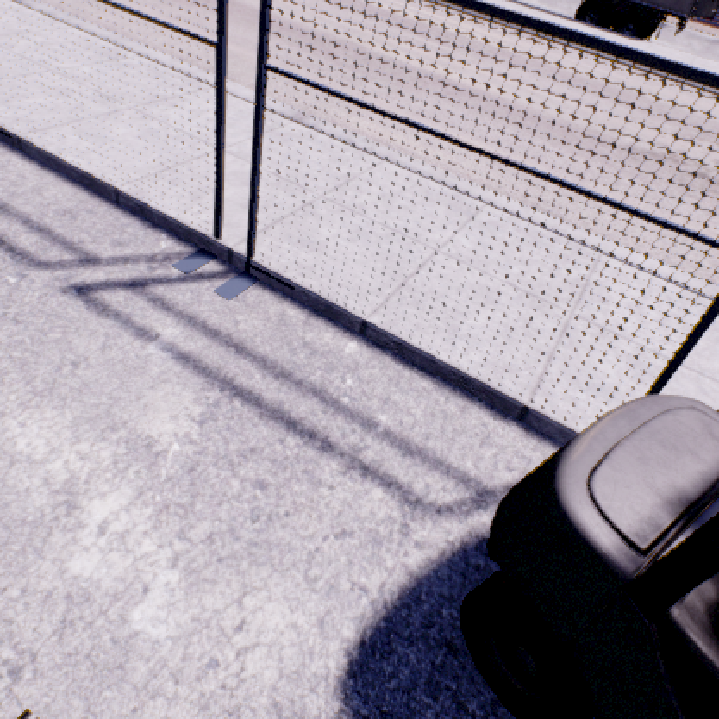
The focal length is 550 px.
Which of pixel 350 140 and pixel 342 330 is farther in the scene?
pixel 350 140

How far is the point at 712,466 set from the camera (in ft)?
6.82

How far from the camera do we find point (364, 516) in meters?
3.04

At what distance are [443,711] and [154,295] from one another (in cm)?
305

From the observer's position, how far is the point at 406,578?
2844mm

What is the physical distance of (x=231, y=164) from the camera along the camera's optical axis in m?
5.27

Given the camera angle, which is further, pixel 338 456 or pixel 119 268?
pixel 119 268

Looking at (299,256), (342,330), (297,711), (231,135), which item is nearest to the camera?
(297,711)

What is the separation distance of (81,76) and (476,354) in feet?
18.4

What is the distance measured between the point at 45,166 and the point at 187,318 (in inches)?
96.2

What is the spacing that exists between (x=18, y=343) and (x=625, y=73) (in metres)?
14.4

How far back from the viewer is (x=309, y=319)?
13.4 ft

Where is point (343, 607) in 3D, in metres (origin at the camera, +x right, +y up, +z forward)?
(-0.07, -1.13, 2.70)

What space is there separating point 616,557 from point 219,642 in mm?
1682

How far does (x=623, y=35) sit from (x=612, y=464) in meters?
18.1

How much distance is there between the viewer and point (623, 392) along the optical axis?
3.88 metres

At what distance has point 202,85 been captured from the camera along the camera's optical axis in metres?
6.60

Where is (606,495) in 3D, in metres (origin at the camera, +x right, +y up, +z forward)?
(0.84, -0.45, 1.91)

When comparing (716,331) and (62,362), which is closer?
(62,362)

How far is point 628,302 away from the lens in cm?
473

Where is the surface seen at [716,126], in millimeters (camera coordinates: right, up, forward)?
(7296, 4767, 10564)

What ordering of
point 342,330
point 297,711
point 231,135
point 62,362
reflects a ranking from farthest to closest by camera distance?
1. point 231,135
2. point 342,330
3. point 62,362
4. point 297,711

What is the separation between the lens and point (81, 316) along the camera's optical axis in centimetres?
371
